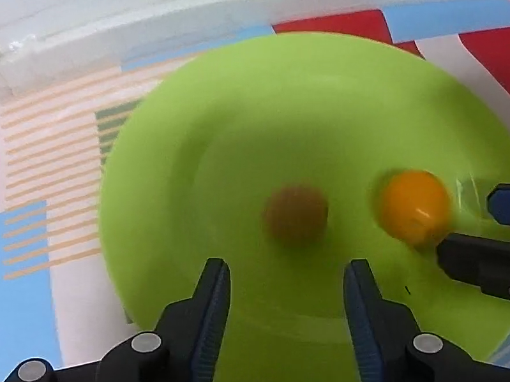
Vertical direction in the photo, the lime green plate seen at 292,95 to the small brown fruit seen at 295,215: down.
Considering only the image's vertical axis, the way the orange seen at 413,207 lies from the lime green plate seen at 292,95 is down.
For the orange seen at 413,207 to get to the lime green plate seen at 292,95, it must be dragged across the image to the left.
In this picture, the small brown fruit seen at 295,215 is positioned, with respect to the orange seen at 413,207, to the left.
